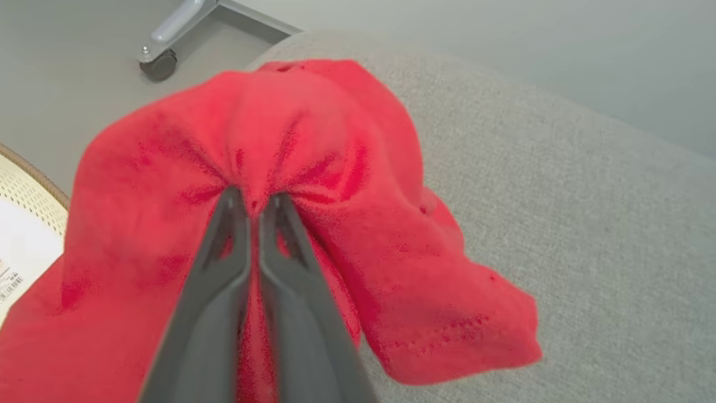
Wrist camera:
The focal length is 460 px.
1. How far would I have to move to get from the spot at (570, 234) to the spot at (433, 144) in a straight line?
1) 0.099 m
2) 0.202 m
1)
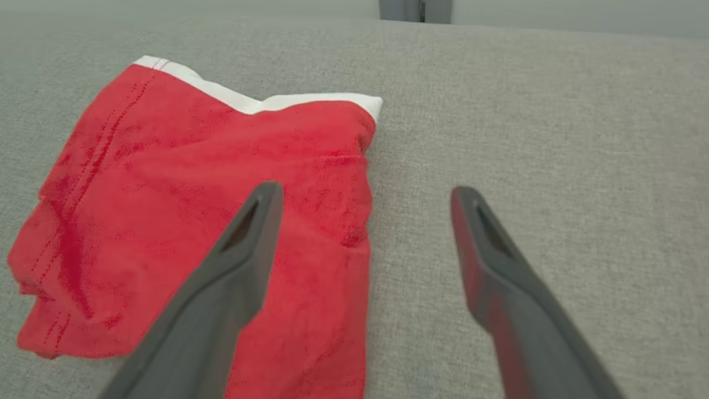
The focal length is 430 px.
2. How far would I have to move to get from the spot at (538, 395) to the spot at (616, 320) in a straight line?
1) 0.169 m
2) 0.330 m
1)
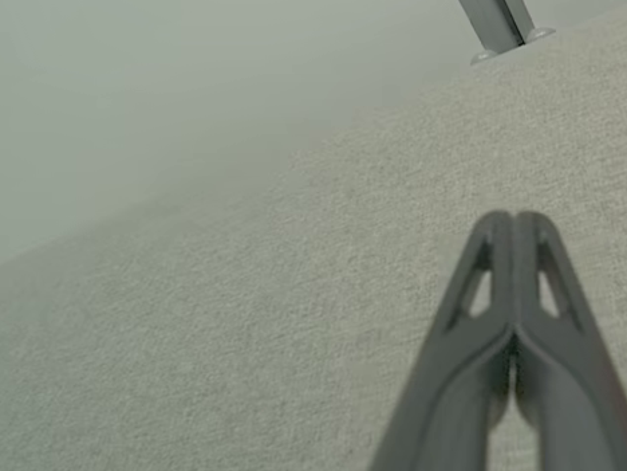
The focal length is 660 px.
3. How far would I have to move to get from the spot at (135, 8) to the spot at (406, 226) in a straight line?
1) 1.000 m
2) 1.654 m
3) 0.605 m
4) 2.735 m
3)
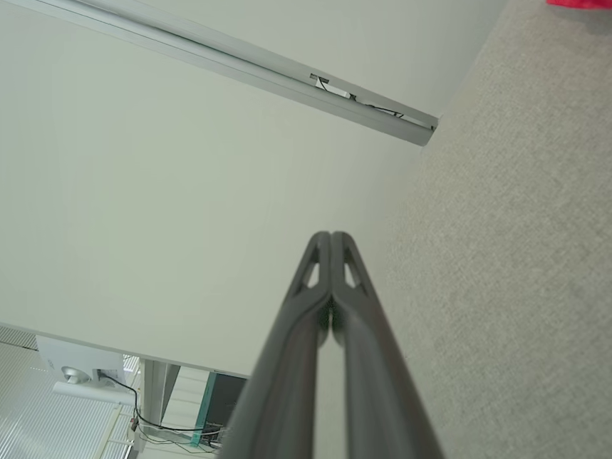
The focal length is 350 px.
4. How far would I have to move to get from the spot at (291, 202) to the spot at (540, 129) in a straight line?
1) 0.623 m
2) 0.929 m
1)
